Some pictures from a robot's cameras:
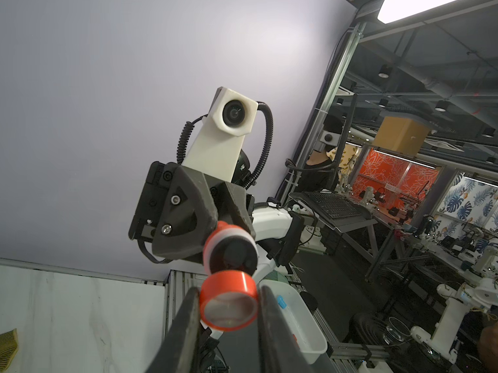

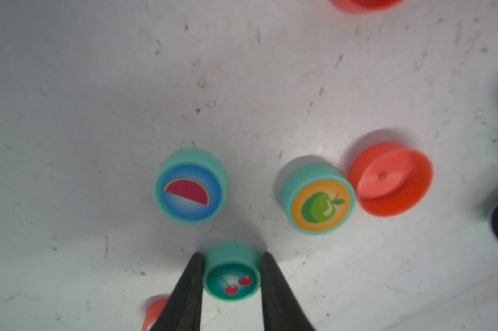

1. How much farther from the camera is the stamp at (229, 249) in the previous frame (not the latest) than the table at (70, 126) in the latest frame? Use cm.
3.1 centimetres
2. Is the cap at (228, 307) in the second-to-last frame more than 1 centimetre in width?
yes
